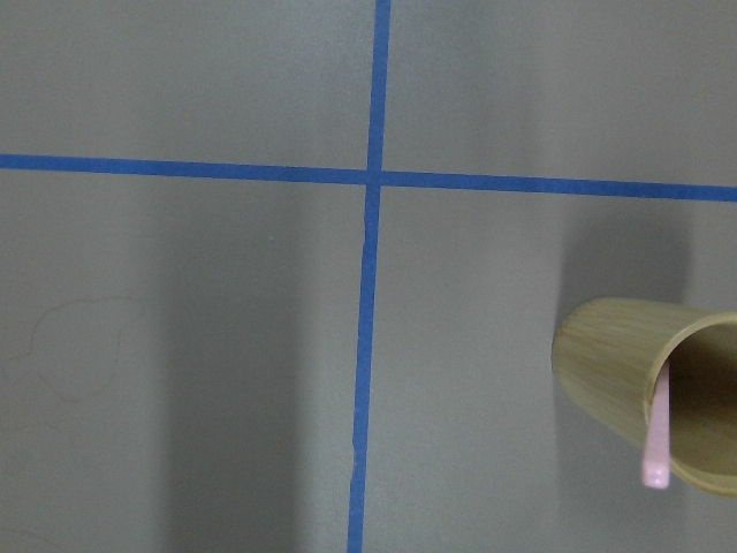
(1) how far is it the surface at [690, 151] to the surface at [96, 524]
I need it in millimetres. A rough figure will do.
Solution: 472
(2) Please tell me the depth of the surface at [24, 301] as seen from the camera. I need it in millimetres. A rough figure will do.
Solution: 358
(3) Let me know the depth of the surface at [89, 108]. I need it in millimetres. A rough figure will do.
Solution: 356
